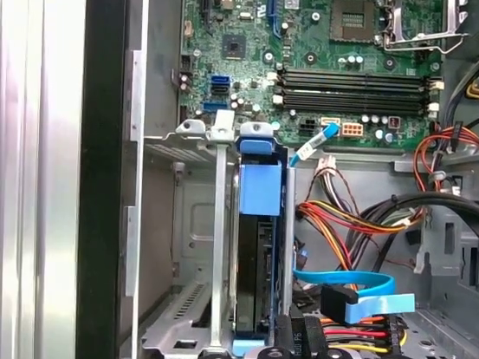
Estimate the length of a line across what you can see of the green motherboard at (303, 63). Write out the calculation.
Real span ≈ 24.0 cm
Edge pixels: (182, 60), (440, 68)
Span in pixels = √((440 − 182)² + (68 − 60)²) = 258 px
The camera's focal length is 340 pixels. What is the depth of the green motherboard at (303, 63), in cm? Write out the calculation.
Distance from the camera = focal length × real span / span in pixels = 340 × 24.0 / 258 = 31.6 cm
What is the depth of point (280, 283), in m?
0.189
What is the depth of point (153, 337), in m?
0.190
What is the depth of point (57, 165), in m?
0.330
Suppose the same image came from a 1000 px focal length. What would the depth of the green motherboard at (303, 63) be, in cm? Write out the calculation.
Distance from the camera = focal length × real span / span in pixels = 1000 × 24.0 / 258 = 93.0 cm
